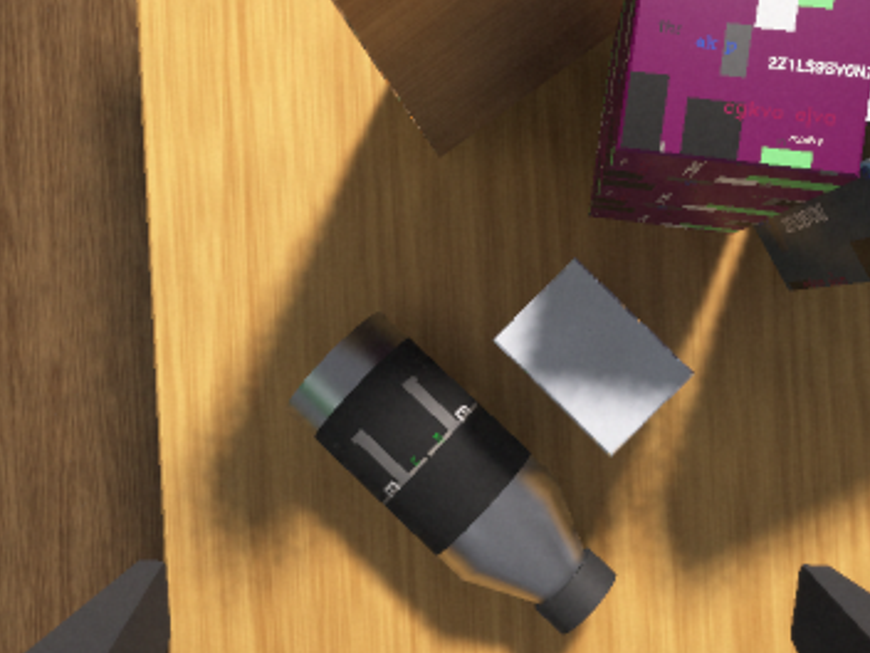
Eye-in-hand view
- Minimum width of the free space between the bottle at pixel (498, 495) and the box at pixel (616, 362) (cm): 2.3
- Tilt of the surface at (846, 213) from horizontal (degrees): 90
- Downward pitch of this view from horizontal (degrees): 84
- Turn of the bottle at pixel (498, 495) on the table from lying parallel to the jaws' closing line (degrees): 42
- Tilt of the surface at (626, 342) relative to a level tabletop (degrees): 0
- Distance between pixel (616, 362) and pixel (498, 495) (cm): 7.1
